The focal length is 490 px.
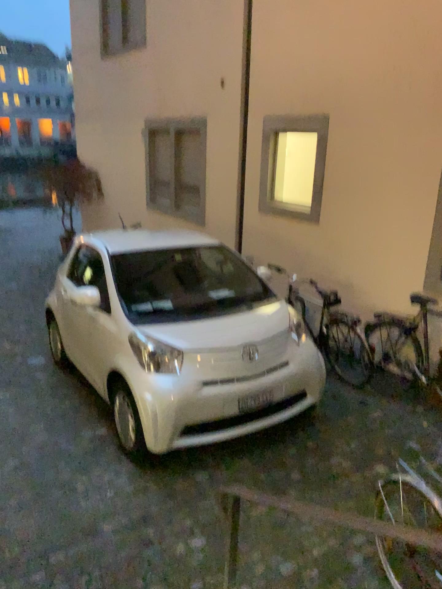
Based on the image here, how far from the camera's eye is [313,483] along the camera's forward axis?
330 centimetres

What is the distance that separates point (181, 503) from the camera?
3.10 m

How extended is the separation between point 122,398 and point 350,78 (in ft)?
12.1

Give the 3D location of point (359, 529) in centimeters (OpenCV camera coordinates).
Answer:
(71, 124, 251)

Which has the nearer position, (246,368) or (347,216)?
(246,368)

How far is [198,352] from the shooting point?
343 centimetres

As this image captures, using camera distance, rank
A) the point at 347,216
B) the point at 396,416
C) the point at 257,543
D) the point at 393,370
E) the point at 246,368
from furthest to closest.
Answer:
the point at 347,216, the point at 393,370, the point at 396,416, the point at 246,368, the point at 257,543

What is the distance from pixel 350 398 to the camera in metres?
4.50

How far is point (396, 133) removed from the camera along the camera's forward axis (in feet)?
14.7

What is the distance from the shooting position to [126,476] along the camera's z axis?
3371 mm

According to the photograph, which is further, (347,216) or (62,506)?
(347,216)

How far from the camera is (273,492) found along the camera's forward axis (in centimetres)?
318

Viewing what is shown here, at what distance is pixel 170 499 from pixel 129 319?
4.27 feet

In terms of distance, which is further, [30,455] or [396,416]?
[396,416]

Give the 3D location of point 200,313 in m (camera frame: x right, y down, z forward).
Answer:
(-0.16, 0.20, 3.88)

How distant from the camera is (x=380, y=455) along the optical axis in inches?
145

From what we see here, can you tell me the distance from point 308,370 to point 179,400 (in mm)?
1190

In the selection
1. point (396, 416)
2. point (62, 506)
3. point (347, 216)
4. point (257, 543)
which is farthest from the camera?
point (347, 216)

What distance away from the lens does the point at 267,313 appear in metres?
3.95

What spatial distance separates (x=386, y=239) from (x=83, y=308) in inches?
114

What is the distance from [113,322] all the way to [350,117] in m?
3.16

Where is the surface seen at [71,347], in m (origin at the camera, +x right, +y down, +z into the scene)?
(-1.35, 0.54, 4.43)

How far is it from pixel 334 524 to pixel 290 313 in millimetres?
1808
